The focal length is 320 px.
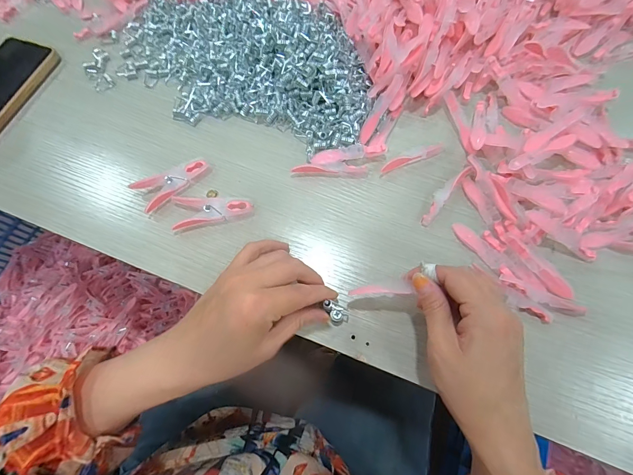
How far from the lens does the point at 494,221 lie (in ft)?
1.006

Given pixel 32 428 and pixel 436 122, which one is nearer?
pixel 32 428

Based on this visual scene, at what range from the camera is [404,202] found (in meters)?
0.325

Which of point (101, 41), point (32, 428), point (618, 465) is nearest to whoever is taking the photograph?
point (32, 428)

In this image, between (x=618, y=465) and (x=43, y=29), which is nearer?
(x=618, y=465)

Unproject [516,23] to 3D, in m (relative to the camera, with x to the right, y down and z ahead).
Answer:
(0.238, -0.255, 0.375)

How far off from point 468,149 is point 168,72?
36.0cm

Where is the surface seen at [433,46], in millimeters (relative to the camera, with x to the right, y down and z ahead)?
(129, -210, 346)

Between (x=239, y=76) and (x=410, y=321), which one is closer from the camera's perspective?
(x=410, y=321)

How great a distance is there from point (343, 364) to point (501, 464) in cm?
27.9

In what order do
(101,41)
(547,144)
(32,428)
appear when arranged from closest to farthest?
1. (32,428)
2. (547,144)
3. (101,41)

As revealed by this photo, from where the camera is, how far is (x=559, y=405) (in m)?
0.264

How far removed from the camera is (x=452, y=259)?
0.301 meters

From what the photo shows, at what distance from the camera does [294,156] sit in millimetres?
344

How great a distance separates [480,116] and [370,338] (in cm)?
26.4

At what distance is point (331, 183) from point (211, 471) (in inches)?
10.83

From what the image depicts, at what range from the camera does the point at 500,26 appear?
376mm

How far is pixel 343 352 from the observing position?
27.5 centimetres

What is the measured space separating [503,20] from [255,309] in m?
0.438

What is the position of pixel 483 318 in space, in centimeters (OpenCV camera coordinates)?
(11.1, 5.3, 20.8)

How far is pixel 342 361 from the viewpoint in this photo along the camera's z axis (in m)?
0.462

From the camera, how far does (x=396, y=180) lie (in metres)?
0.333
